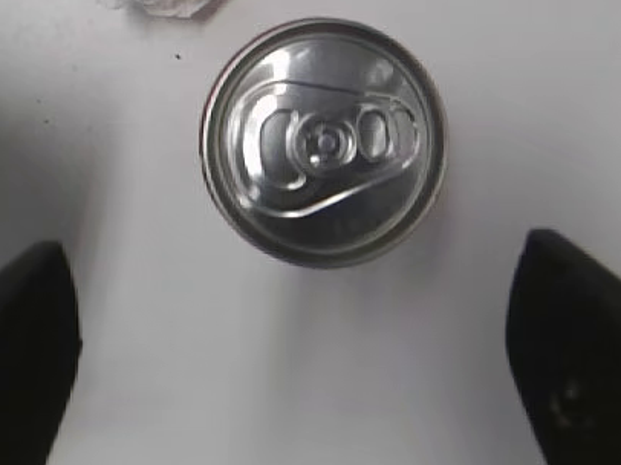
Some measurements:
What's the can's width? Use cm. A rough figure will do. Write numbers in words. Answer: five centimetres
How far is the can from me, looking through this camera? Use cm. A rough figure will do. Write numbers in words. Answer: sixteen centimetres
